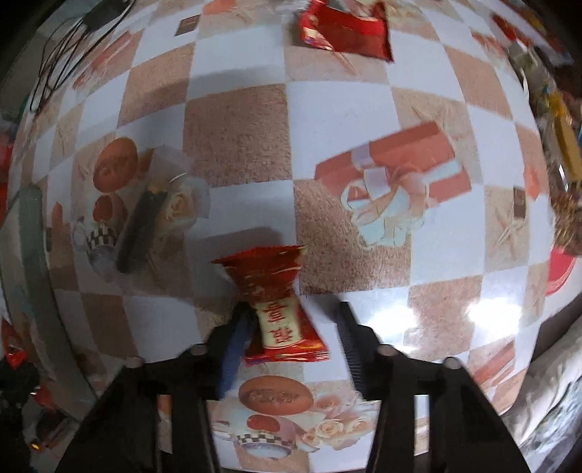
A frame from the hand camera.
From the lens, the surface at (257, 378) is about 118 millimeters away.
Measured point to point, the surface at (445, 107) and the surface at (470, 242) are 87 millimeters apart.
A straight line from the surface at (166, 332) to the surface at (257, 378) would be 64 millimeters long.
The camera is separated from the surface at (290, 82) by 104 millimeters.
Straight-line distance, the surface at (290, 82) to the surface at (264, 375): 171 millimeters.
The estimated depth of the surface at (264, 375) from the camera is 118 millimeters.
